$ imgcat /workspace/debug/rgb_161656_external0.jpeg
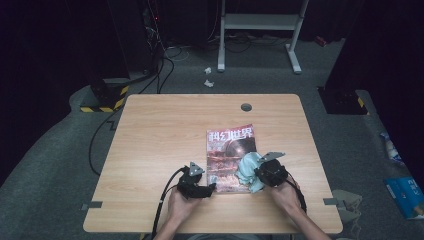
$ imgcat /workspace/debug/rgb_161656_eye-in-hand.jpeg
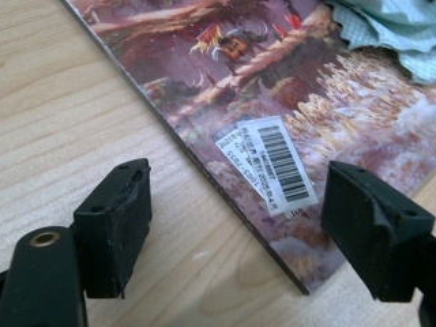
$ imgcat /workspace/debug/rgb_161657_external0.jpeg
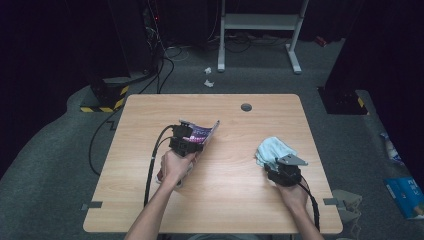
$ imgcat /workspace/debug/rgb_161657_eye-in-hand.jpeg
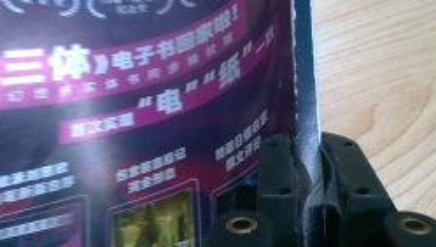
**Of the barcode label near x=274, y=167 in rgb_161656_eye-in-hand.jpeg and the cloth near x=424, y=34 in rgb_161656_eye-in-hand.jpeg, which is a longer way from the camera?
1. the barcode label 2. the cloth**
2.

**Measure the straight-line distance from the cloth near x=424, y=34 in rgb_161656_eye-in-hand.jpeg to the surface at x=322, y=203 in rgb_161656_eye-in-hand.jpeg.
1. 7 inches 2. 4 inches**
2.

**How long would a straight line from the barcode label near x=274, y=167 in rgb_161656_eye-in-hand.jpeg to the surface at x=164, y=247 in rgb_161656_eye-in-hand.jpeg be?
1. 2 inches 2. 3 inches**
1.

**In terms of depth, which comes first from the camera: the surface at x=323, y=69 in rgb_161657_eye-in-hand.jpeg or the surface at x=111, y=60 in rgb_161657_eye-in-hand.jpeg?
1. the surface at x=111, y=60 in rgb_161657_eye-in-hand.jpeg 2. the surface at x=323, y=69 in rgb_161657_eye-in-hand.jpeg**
1.

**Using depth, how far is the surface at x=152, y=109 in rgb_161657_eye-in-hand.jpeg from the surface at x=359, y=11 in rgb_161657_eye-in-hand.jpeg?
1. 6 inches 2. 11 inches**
1.

